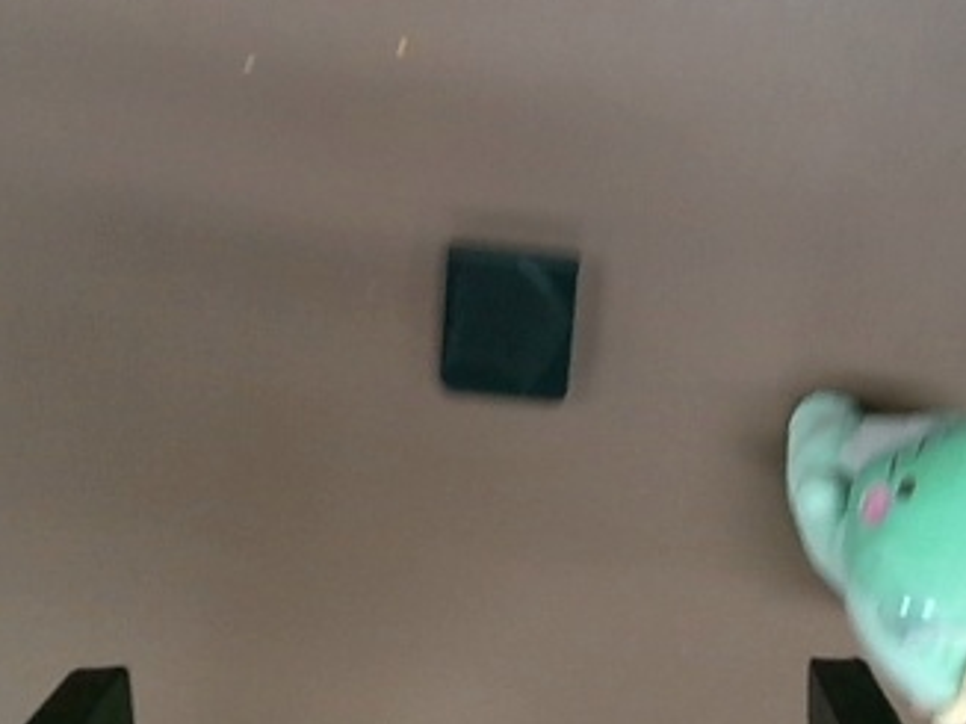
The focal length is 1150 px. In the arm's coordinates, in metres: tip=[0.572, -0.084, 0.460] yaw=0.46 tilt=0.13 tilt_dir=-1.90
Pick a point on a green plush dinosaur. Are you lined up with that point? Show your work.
Green plush dinosaur: pixel (943, 527)
Where the gripper would land: (596, 202)
Offset right in the image ≈ 0.149 m
Offset up in the image ≈ -0.111 m
Image right, in the arm's axes = (cos(yaw), sin(yaw)) = (cos(0.46), sin(0.46)) = (0.896, 0.444)
Image up, in the arm's axes = (-sin(yaw), cos(yaw)) = (-0.444, 0.896)
Move = offset right * image right + offset up * image up = 0.149 * (0.896, 0.444) + (-0.111) * (-0.444, 0.896) = (0.183, -0.033) m
Goal = tip + move = (0.572, -0.084) + (0.183, -0.033) = (0.755, -0.117) m
Length of the move = sqrt(0.183^2 + (-0.033)^2) = 0.186 m
Lined up (within 0.02 m)? 0.186 >= 0.02, so no
